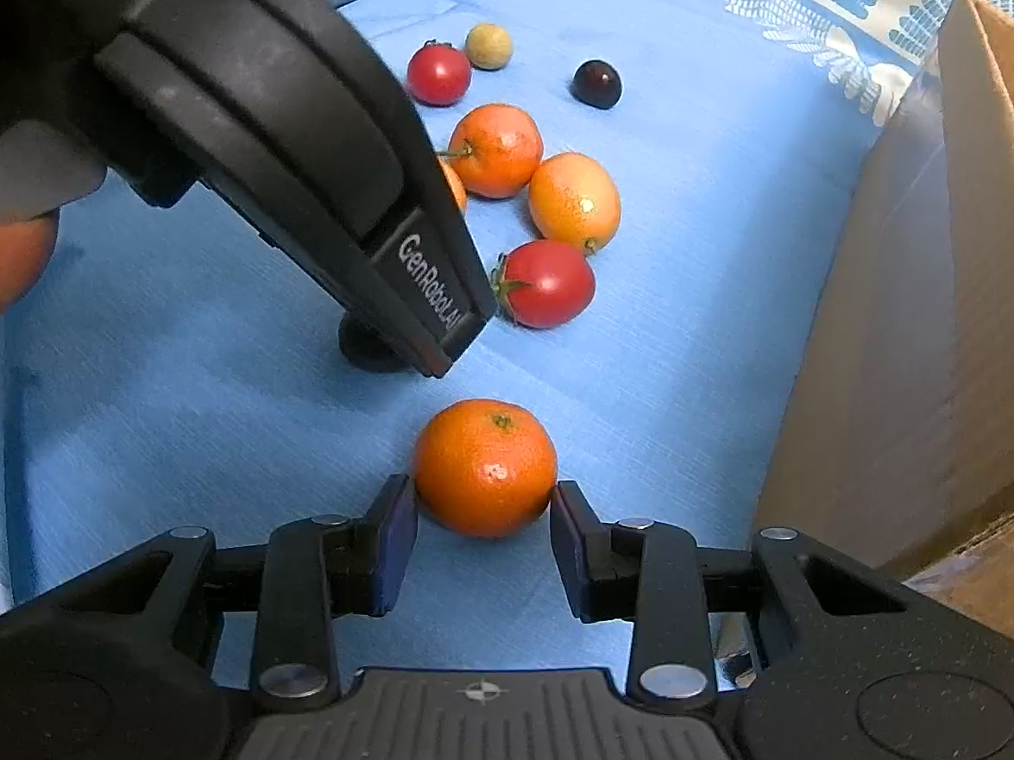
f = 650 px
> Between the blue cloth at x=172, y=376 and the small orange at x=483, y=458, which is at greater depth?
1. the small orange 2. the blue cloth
2. the blue cloth
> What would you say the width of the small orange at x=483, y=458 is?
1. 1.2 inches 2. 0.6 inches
1. 1.2 inches
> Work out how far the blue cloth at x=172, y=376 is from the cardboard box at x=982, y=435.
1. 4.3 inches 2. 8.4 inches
2. 8.4 inches
